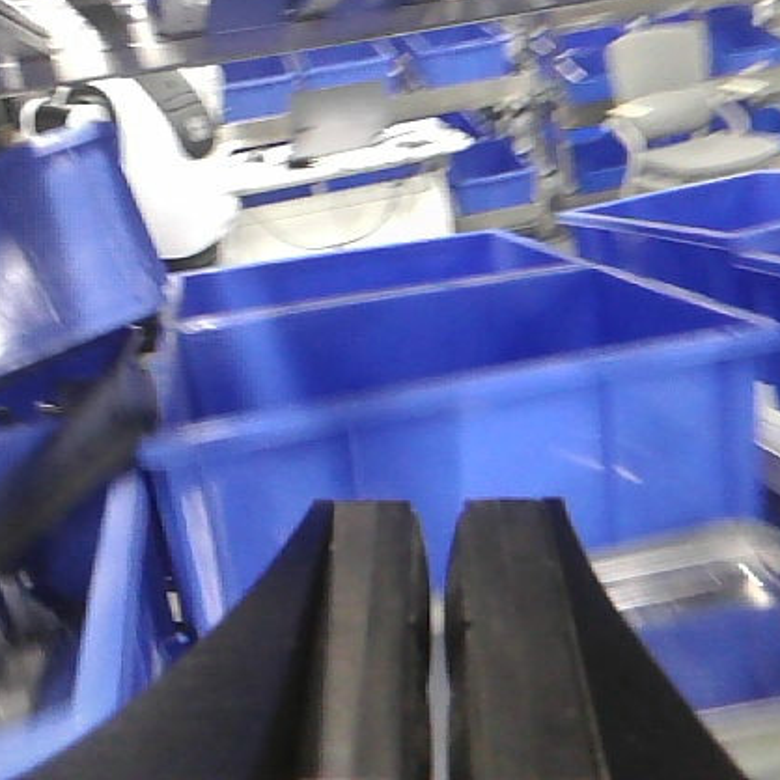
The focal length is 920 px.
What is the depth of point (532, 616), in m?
0.091
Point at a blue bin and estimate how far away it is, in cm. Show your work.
Pixel: (586, 387)
Edges: (157, 485), (756, 359)
Apparent span = sqrt((756 - 157)^2 + (485 - 359)^2) = 612 px
Real span: about 46.1 cm
Distance from the camera = focal length * real span / apparent span = 920 * 46.1 / 612 = 69.3 cm
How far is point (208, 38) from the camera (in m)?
1.112
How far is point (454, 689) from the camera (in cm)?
8.7
